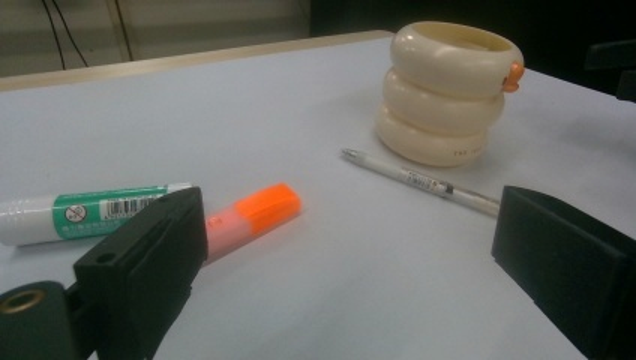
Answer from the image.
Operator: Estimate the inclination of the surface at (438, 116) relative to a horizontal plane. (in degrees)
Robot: 85
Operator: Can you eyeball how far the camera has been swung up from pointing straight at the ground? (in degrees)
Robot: 51
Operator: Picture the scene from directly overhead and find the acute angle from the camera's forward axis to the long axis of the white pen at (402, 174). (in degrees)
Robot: 67
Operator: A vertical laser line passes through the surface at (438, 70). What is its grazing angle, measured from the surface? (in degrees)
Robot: 6
